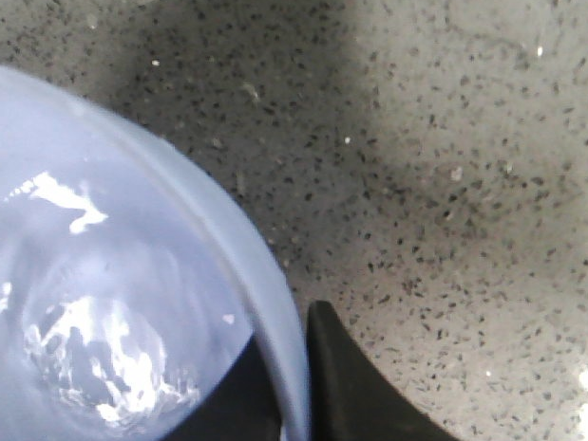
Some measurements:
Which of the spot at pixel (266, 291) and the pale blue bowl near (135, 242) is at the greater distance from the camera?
the pale blue bowl near (135, 242)
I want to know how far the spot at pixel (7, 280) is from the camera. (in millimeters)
approx. 153 mm
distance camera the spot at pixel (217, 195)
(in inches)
approx. 5.7 in
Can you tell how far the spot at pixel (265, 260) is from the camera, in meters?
approx. 0.146 m
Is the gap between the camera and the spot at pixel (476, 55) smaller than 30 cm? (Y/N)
Y
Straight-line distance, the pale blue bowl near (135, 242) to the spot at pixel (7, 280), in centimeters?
approx. 4.3 cm
